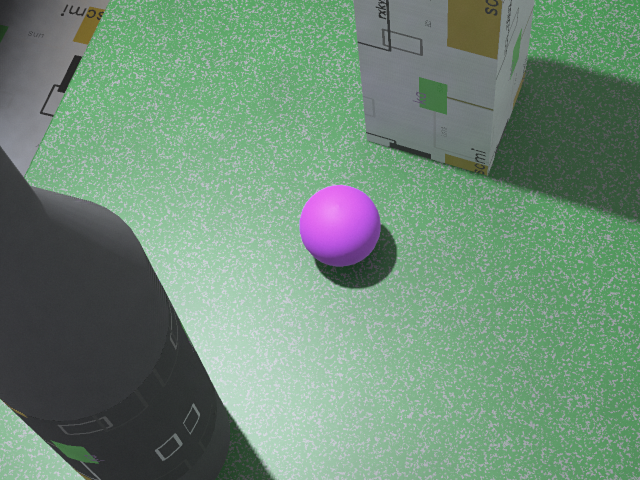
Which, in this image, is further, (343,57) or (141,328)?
(343,57)

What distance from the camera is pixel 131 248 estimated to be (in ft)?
1.327

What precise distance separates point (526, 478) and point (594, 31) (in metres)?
0.270

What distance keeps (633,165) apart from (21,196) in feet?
1.253

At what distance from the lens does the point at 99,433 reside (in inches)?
17.37

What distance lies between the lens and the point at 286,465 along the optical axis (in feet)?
1.844

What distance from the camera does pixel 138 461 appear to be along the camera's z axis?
48.2 cm

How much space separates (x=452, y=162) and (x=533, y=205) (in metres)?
0.050

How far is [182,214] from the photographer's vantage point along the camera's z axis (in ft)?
2.071

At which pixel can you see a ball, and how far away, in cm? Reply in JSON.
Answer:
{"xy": [339, 225], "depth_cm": 57.4}

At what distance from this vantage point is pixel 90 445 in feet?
1.484

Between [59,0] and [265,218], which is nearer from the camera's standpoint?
[265,218]

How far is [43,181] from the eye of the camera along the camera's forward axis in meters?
0.649

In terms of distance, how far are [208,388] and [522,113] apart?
0.249 m

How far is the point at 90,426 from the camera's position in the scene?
0.432 m

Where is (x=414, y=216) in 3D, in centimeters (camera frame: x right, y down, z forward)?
(5.2, -1.3, 61.8)

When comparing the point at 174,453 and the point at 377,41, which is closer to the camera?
the point at 174,453

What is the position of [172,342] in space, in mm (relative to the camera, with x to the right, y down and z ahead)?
(-58, 40, 444)
